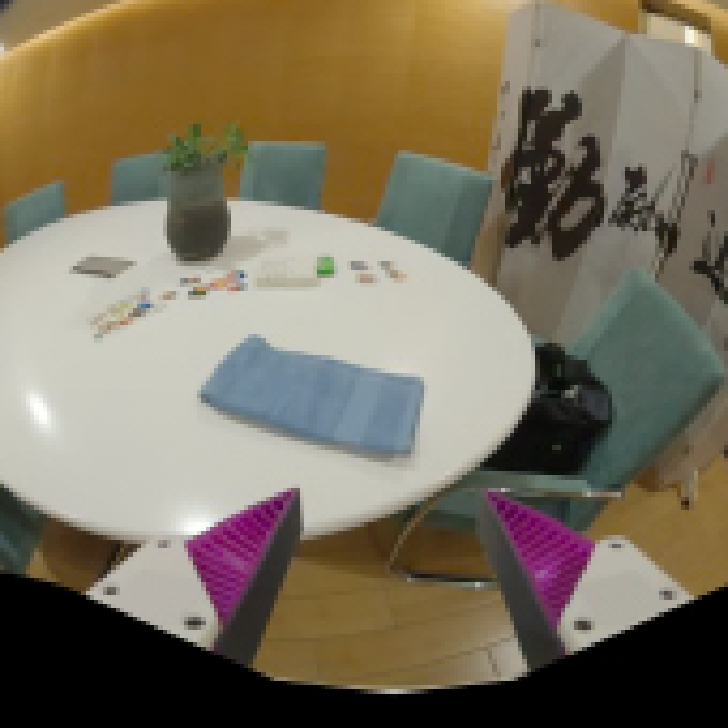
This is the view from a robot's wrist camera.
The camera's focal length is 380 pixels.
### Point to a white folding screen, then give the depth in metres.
<665, 177>, 0.90 meters

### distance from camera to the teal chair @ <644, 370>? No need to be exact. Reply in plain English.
Its depth is about 0.68 meters.

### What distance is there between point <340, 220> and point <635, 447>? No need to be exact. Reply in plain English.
Close to 1.20 meters.

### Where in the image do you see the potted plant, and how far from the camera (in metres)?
<199, 190>, 0.86 meters

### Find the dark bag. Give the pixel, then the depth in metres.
<558, 413>, 0.76 meters

